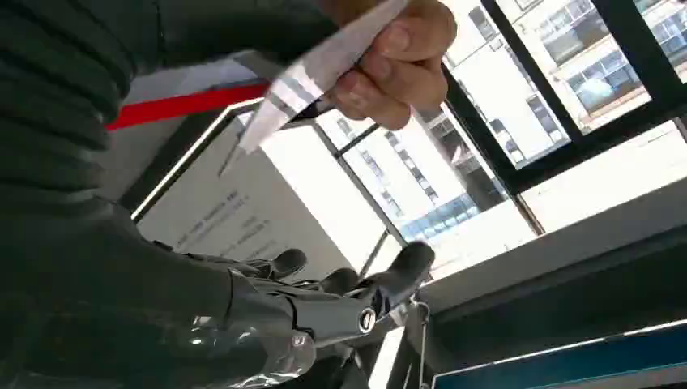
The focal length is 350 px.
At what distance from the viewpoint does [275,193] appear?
116.54 inches

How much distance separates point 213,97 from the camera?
980 millimetres

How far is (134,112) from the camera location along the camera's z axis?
2.638 feet

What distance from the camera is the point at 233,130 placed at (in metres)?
2.933
